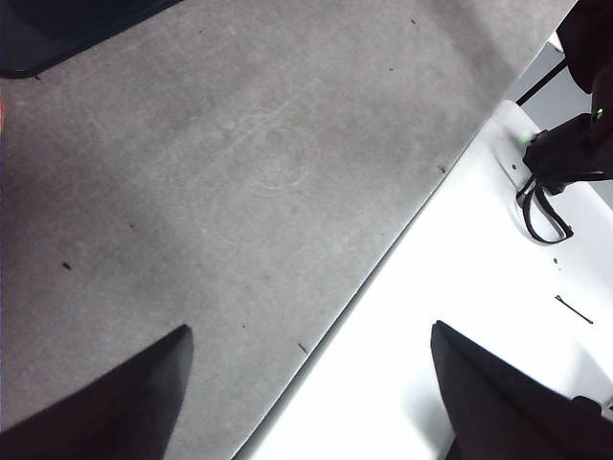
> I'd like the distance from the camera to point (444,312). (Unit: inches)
14.7
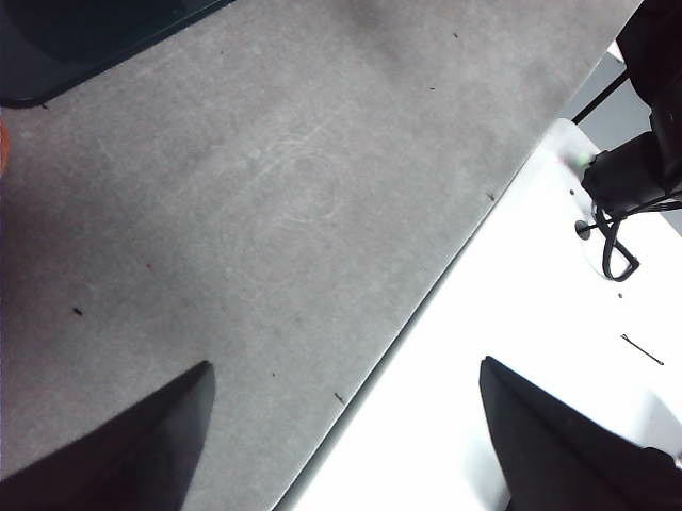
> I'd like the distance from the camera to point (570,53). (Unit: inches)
20.7
